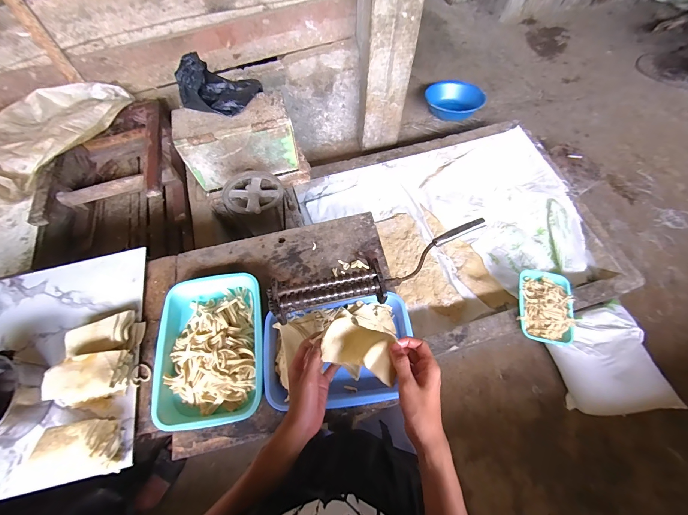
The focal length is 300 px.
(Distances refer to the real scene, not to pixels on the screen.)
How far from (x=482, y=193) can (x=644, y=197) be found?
1018 millimetres

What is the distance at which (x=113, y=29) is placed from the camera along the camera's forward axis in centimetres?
123.4

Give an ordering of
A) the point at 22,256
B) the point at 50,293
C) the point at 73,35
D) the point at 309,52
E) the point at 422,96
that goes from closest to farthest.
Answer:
the point at 50,293
the point at 22,256
the point at 73,35
the point at 309,52
the point at 422,96

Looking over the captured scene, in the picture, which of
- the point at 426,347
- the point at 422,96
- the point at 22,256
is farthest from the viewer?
the point at 422,96

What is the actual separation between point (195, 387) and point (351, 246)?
1.522 feet

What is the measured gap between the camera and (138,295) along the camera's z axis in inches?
28.70

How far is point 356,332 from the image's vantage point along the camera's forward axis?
0.484 meters

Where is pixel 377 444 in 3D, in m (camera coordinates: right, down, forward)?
(0.064, 0.354, 0.566)

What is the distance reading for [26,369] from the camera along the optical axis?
0.588 meters

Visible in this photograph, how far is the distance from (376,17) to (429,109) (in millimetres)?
1041

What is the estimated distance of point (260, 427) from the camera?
0.598m

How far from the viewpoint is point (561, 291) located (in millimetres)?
1337

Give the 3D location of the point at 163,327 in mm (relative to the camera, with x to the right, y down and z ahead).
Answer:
(-400, 156, 664)

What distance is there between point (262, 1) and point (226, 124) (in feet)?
2.772

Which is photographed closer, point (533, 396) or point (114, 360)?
point (114, 360)

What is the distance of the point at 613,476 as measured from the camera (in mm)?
1280

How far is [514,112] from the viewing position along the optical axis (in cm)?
213.4

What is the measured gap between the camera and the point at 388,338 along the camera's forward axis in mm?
452

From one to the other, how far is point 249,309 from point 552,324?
126.4cm

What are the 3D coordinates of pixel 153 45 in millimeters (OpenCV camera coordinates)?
(-830, -925, 1298)

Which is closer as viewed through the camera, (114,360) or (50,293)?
(114,360)

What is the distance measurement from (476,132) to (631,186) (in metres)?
1.082

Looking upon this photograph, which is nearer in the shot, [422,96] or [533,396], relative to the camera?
[533,396]
